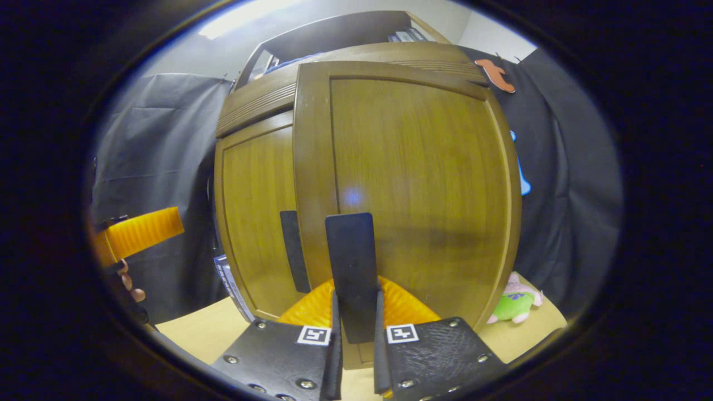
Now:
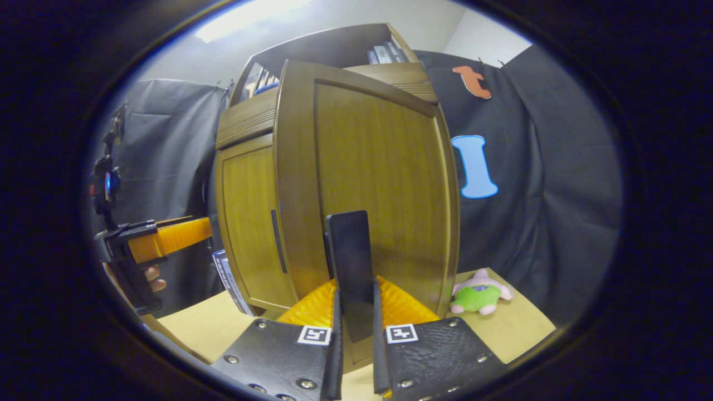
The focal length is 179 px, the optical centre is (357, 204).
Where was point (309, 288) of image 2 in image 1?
hidden
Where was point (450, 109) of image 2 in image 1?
hidden
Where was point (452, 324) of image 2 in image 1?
on the gripper
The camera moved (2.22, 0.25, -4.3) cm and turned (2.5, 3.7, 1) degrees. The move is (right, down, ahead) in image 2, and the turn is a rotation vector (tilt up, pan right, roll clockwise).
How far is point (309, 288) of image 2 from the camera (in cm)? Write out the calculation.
In image 1: hidden, so can't triangulate
Depth ≈ 14.4 cm
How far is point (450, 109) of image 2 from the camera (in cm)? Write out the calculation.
In image 1: hidden, so can't triangulate
Depth ≈ 59.1 cm
